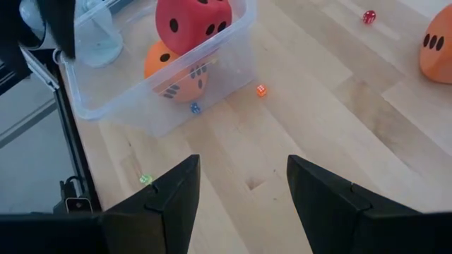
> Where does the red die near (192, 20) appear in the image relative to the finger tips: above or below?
above
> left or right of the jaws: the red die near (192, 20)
left
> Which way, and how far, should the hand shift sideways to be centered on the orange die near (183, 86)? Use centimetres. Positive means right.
-6.6
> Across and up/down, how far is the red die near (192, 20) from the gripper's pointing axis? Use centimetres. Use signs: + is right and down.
[-5.3, -7.8]
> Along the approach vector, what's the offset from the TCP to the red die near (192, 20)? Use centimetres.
22.1
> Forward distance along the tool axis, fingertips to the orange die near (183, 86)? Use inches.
8.0
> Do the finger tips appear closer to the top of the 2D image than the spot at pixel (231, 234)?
yes
